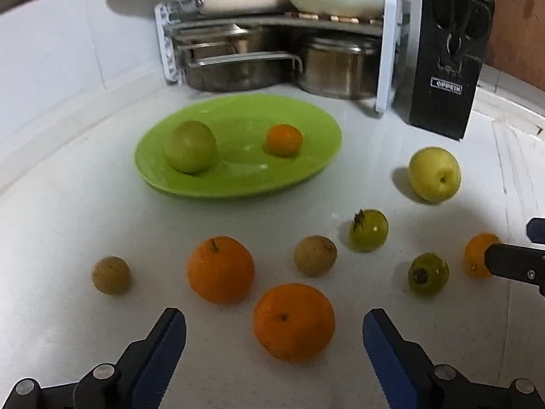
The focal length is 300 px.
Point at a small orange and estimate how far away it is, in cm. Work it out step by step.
Location: (285, 140)
Edges: (266, 136), (302, 146)
Size in the image = sqrt((302 - 266)**2 + (146 - 136)**2) = 37 px
Actual size ~ 3.6 cm
Depth = focal length * actual size / size in the image = 300 * 3.6 / 37 = 29.2 cm
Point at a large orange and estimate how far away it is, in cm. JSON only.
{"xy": [293, 320], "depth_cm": 13.8}
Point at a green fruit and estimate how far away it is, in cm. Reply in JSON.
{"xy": [190, 146], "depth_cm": 25.0}
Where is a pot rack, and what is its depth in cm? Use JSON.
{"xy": [278, 50], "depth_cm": 42.1}
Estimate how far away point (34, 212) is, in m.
0.26
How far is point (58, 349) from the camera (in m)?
0.16
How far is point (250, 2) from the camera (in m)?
0.35
